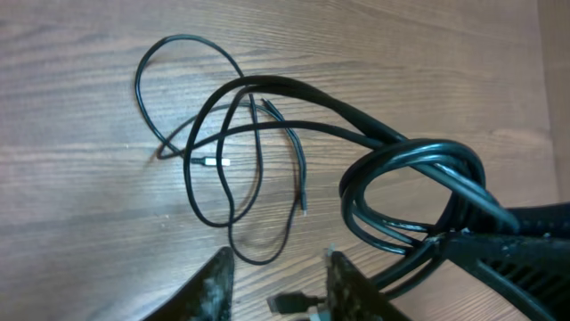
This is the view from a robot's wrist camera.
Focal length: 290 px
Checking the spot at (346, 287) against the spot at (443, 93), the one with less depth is the spot at (346, 287).
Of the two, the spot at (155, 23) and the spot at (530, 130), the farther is the spot at (530, 130).
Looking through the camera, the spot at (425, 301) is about 49 cm away.
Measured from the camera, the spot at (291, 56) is 40 cm away.
